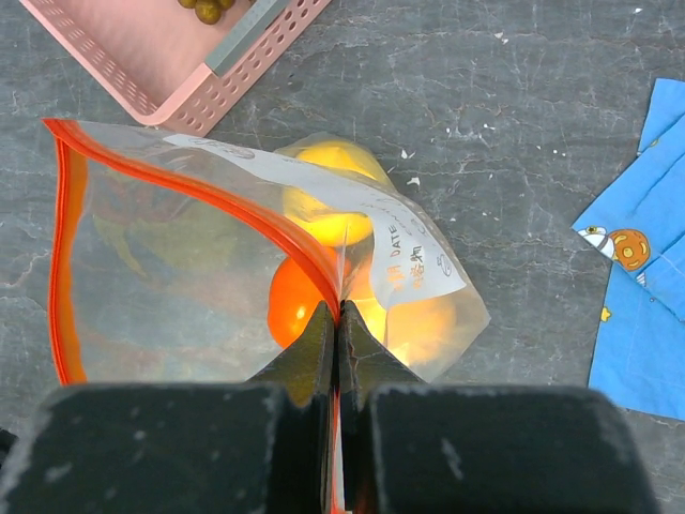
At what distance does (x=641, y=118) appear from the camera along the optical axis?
33.8cm

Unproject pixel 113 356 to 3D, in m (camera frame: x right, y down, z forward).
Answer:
(-0.210, 0.090, 0.382)

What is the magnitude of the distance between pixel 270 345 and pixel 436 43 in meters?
0.30

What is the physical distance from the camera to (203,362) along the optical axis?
374mm

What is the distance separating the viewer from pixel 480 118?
0.35 m

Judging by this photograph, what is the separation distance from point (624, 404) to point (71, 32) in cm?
54.7

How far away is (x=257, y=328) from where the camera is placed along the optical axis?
0.37m

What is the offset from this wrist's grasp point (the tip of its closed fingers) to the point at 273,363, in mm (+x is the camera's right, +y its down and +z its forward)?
(-13, 6, -60)

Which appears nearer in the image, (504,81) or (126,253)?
(504,81)

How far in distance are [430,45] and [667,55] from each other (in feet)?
0.62

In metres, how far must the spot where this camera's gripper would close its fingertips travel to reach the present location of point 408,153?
0.24

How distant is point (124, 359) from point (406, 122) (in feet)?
1.09

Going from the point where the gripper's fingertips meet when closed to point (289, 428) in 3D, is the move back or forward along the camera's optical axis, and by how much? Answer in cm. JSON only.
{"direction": "back", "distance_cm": 10.7}

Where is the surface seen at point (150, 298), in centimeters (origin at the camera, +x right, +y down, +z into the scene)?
(-17.7, 3.7, 38.4)

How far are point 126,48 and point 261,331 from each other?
0.30 metres

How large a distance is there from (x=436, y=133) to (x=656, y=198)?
183mm

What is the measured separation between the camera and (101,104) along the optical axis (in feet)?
1.31

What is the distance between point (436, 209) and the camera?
1.170ft

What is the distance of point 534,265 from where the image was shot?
346 mm

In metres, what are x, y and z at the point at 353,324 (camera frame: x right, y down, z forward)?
(0.003, 0.019, 0.117)

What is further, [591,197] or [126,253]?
[126,253]

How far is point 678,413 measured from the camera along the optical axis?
32.8 cm

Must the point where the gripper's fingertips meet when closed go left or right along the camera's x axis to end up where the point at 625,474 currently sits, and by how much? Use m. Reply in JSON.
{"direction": "right", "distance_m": 0.022}

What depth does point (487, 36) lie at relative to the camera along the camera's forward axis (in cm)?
35.5

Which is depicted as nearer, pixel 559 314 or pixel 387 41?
pixel 559 314
